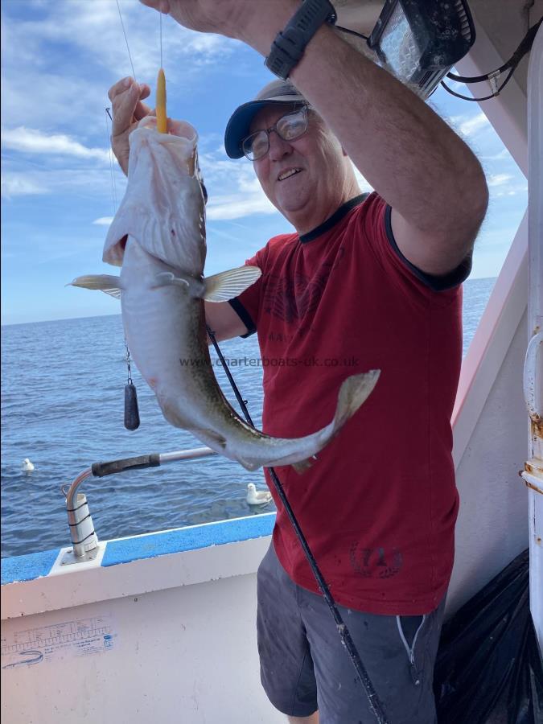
Determine the distance from the cod fish at (180, 297) to the red t-shirt at (396, 425).
(A) 0.40 meters (B) 0.13 meters (C) 0.23 meters
(A) 0.40 meters
Give an estimate of the distance between the spot at (335, 455) and the spot at (148, 152).
(A) 0.55 meters (B) 0.39 meters
(A) 0.55 meters
distance camera the eyeglasses
(A) 1.17 meters (B) 3.70 meters (C) 6.57 meters (D) 2.08 meters
(A) 1.17 meters
How much larger is the depth of the baseball cap at (252, 110) than that of the red t-shirt at (396, 425)?
(A) 0.22 meters (B) 0.42 meters
(A) 0.22 meters
